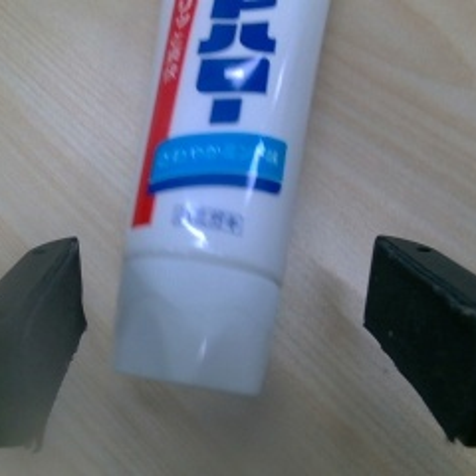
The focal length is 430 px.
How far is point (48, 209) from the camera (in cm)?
13.8
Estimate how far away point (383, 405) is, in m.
0.119
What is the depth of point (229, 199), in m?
0.095
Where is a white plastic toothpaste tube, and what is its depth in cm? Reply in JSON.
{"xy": [240, 44], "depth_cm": 11.1}
